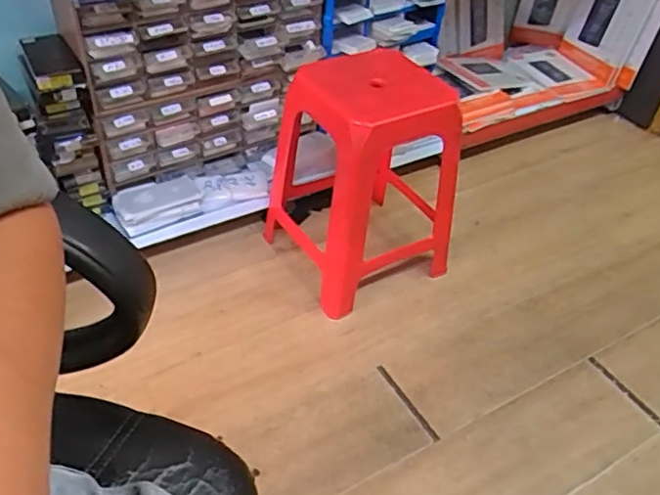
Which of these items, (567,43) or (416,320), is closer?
(416,320)

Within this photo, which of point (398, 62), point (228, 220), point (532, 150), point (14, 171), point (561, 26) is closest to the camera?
point (14, 171)

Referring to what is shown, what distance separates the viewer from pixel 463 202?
1.599 metres

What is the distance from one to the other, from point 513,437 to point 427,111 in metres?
0.610

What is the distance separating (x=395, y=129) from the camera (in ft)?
3.615

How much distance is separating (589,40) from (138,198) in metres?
1.402

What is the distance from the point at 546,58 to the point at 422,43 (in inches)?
22.05

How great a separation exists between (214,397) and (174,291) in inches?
11.46

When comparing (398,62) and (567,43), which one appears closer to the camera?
(398,62)

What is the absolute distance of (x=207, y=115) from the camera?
1349mm

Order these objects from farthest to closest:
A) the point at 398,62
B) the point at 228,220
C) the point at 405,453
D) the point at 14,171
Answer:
the point at 228,220 > the point at 398,62 > the point at 405,453 > the point at 14,171

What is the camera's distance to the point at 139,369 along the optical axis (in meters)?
1.201

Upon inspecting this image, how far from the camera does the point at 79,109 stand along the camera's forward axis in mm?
1186

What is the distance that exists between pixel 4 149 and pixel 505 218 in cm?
140.0

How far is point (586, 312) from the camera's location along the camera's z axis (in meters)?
1.370

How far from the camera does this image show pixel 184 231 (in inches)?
54.12

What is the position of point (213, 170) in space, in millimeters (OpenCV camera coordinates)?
(-271, -179, 1434)

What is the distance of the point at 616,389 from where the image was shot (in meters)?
1.223

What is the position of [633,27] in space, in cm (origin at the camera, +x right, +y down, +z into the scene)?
(82.9, -60.1, 171.6)

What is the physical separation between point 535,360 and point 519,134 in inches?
30.21

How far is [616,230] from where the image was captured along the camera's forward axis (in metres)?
1.567

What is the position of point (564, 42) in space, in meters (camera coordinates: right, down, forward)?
(0.699, -0.611, 1.864)
